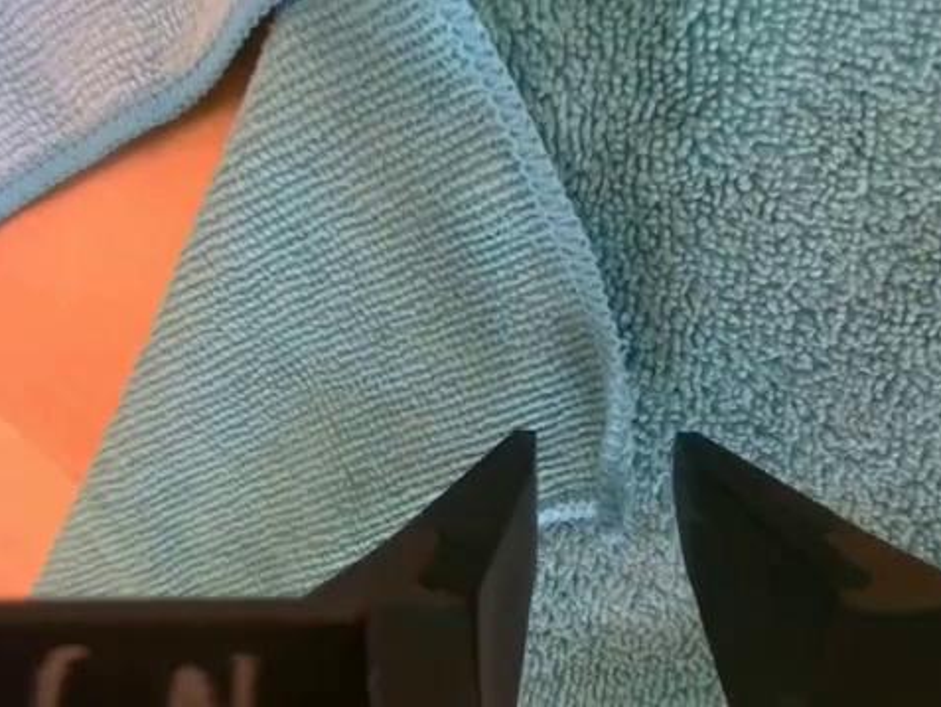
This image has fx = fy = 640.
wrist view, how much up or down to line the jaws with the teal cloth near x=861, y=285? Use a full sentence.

The vertical component of the teal cloth near x=861, y=285's offset from the gripper axis, in the wrist image, is 2.9cm up.

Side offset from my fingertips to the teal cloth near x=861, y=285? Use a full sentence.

Seen from the wrist camera, the teal cloth near x=861, y=285 is offset from the fingertips by 3.9cm to the right.

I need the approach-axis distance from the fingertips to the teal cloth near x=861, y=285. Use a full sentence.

The gripper's remaining advance to be level with the teal cloth near x=861, y=285 is 0.6cm.

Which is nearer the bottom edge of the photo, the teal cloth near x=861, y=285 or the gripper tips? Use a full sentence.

The gripper tips are closer to the bottom edge than the teal cloth near x=861, y=285.

